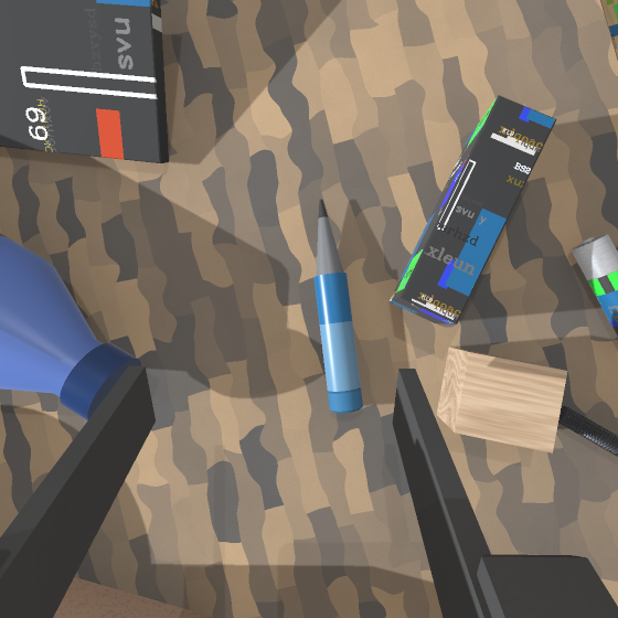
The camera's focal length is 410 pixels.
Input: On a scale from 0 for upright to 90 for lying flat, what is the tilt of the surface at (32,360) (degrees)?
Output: 65 deg
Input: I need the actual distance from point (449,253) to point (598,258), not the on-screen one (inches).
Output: 2.8 inches
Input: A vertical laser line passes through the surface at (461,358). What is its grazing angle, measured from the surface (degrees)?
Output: 0 deg
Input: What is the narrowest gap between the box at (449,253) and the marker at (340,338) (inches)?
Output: 0.7 inches
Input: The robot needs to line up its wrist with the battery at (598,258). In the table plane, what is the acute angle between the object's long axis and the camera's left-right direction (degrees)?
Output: 64 deg
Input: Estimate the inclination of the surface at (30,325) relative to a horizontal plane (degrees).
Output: 42 deg
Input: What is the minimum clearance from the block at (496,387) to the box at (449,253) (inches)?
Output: 0.5 inches
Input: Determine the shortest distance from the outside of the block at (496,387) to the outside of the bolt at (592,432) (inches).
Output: 0.4 inches
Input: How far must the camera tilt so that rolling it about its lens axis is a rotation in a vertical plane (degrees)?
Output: 85 deg
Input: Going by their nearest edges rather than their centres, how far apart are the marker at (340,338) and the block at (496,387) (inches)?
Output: 1.3 inches
